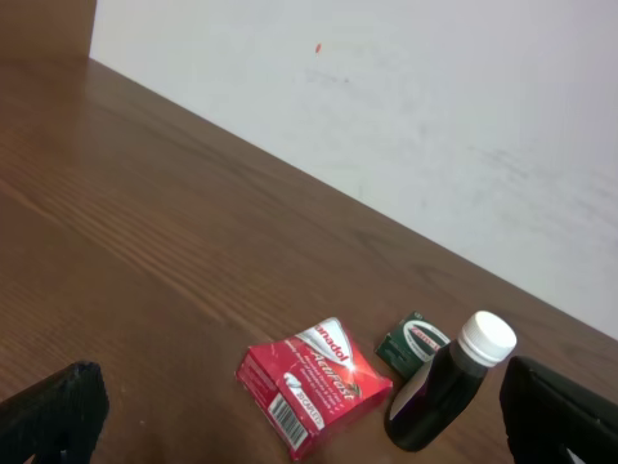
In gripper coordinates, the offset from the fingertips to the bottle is 3.8 in to the right, 5.6 in down and 5.1 in forward.
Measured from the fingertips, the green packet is 11.6 in away.
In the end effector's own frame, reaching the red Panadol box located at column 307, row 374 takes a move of 0.4 in to the right, 5.1 in down and 5.2 in forward.
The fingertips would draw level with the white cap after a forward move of 5.2 in.
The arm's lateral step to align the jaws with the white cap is 4.7 in to the right.
